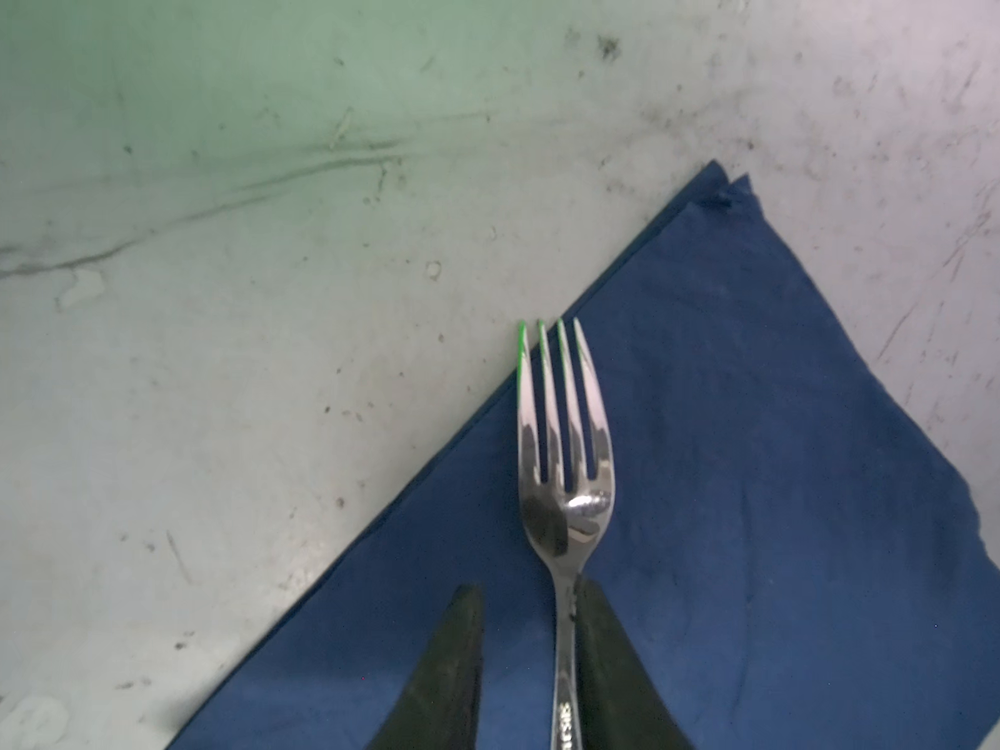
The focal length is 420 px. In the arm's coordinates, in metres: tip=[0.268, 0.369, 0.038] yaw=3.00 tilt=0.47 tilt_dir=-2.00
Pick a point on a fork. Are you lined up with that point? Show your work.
Fork: at (567, 514)
Spot straight below the gripper: (510, 566)
Gap right in the picture ≈ 0.014 m
Gap up in the picture ≈ 0.015 m
Picture right, in the arm's axes = (cos(yaw), sin(yaw)) = (cos(3.00), sin(3.00)) = (-0.990, 0.141)
Picture up, in the arm's axes = (-sin(yaw), cos(yaw)) = (-0.141, -0.990)
Move = gap right × picture right + gap up × picture up = 0.014 × (-0.990, 0.141) + 0.015 × (-0.141, -0.990) = (-0.016, -0.013) m
Goal = tip + move = (0.268, 0.369) + (-0.016, -0.013) = (0.252, 0.356) m
Length of the move = √((-0.016)² + (-0.013)²) = 0.021 m
Lined up (within 0.02 m)? 0.021 ≥ 0.02, so no
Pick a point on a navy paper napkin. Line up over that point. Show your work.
Navy paper napkin: at (825, 618)
Spot straight below the gripper: (510, 566)
Gap right in the picture ≈ 0.099 m
Gap up in the picture ≈ -0.024 m
Picture right, in the arm's axes = (cos(yaw), sin(yaw)) = (cos(3.00), sin(3.00)) = (-0.990, 0.141)
Picture up, in the arm's axes = (-sin(yaw), cos(yaw)) = (-0.141, -0.990)
Move = gap right × picture right + gap up × picture up = 0.099 × (-0.990, 0.141) + (-0.024) × (-0.141, -0.990) = (-0.095, 0.038) m
Goal = tip + move = (0.268, 0.369) + (-0.095, 0.038) = (0.173, 0.407) m
Length of the move = √((-0.095)² + 0.038²) = 0.102 m
Already lined up (within 0.02 m)? 0.102 ≥ 0.02, so no
